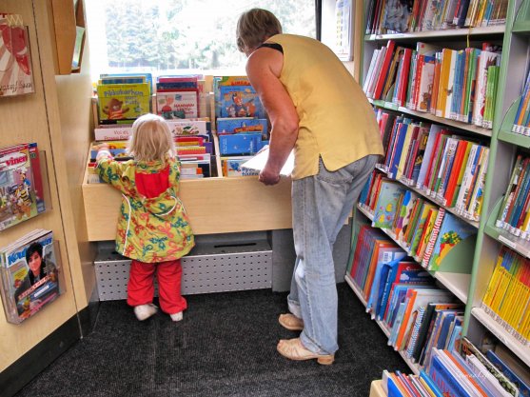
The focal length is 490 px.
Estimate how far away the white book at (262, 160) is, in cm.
221.1
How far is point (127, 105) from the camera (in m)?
2.73
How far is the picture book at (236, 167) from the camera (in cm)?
252.1
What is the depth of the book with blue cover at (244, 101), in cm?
282.2
